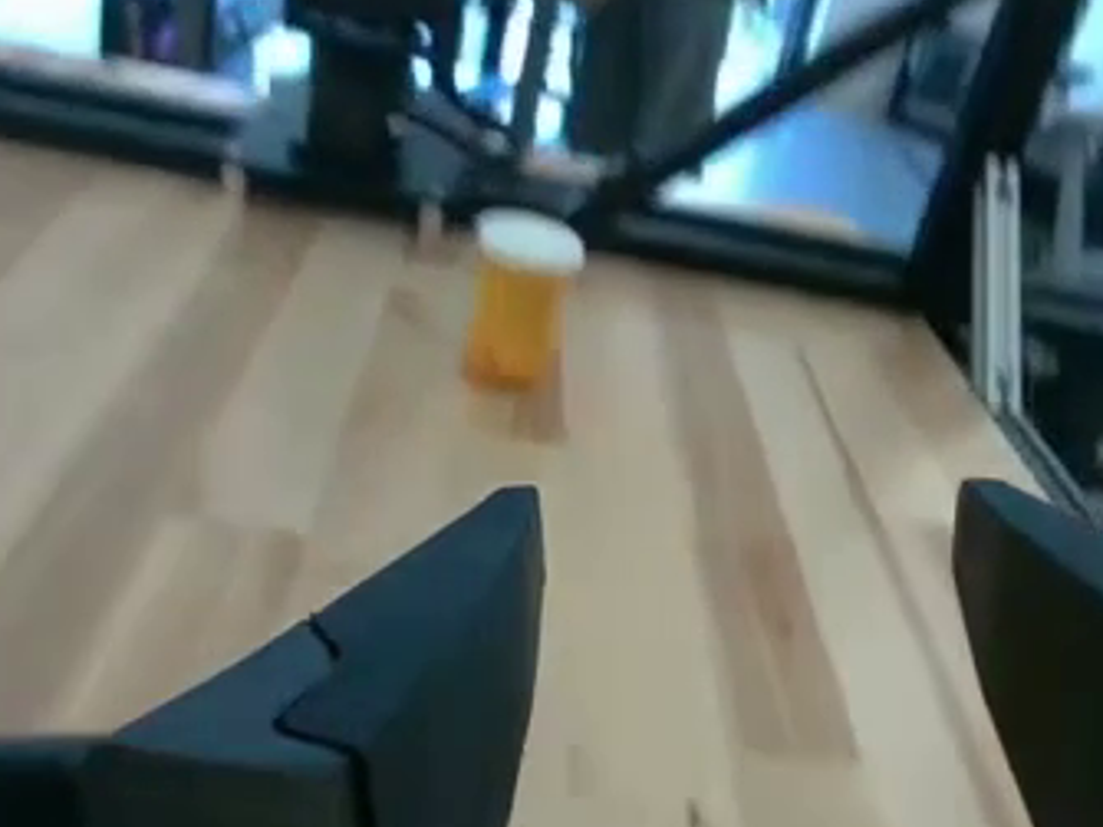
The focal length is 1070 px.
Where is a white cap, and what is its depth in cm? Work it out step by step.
Position in the image: (525, 238)
Endpoints: (476, 224), (585, 261)
Size in pixels = sqrt((585 - 476)^2 + (261 - 224)^2) = 115 px
True size ≈ 4.9 cm
Distance from the camera = focal length * true size / size in pixels = 1070 * 4.9 / 115 = 45.6 cm
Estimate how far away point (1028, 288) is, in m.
0.710
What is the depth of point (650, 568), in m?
0.379
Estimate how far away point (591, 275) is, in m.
0.603
